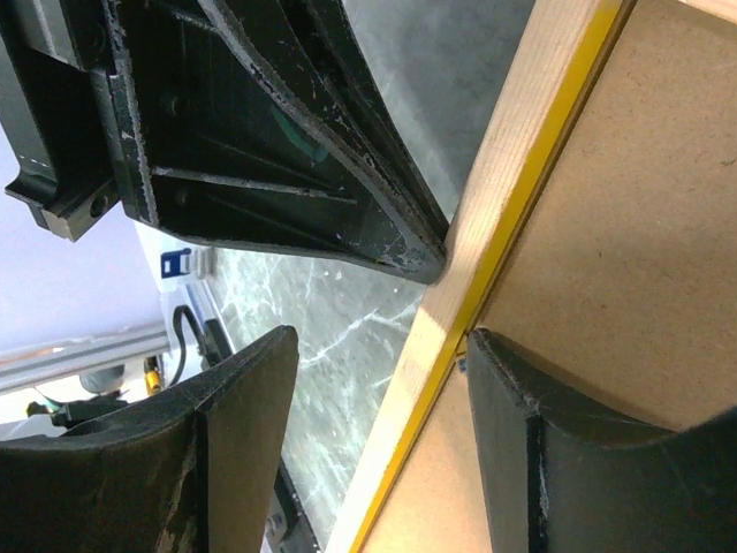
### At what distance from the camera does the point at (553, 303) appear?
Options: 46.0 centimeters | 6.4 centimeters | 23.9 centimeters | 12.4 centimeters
12.4 centimeters

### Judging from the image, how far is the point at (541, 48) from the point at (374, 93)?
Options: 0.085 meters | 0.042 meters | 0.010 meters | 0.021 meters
0.042 meters

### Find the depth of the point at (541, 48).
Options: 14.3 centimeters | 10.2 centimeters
10.2 centimeters

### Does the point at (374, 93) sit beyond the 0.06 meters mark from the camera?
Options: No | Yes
Yes

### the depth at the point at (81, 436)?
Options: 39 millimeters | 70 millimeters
70 millimeters

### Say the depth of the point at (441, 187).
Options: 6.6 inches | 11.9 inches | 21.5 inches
6.6 inches

